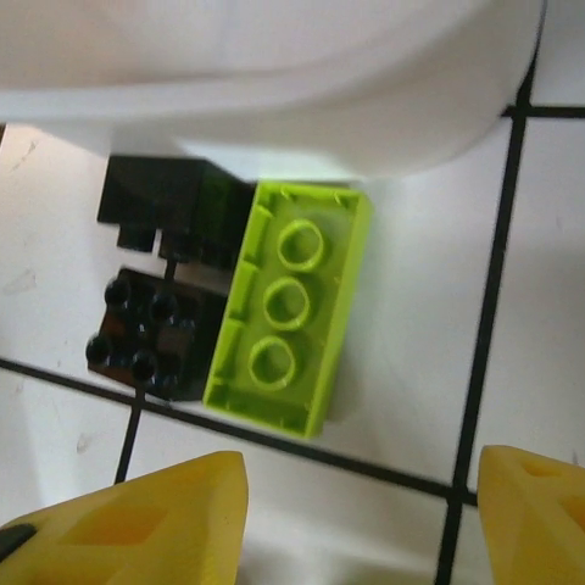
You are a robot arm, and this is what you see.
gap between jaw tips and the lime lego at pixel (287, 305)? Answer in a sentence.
The Euclidean distance from the gripper fingertips to the lime lego at pixel (287, 305) is 51mm.
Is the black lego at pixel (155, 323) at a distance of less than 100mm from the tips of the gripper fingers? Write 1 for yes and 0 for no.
1
